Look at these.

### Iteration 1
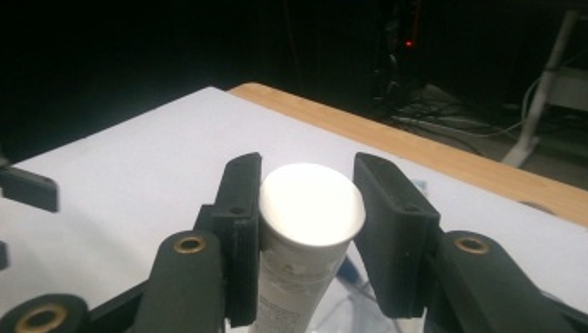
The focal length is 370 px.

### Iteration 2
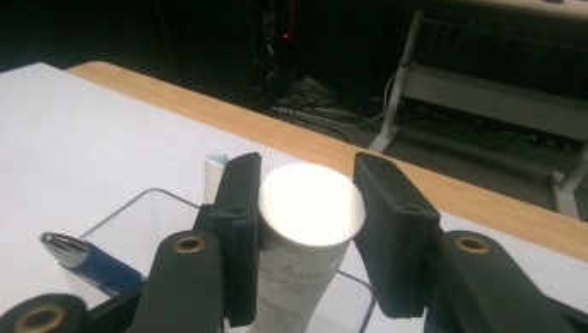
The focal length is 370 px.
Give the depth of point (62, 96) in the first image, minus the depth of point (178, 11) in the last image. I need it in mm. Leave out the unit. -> -552
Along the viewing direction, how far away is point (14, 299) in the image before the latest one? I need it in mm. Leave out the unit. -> 313
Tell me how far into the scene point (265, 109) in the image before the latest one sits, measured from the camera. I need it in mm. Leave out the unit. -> 609
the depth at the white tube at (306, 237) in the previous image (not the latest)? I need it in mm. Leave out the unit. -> 81
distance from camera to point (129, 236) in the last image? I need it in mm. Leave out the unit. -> 188
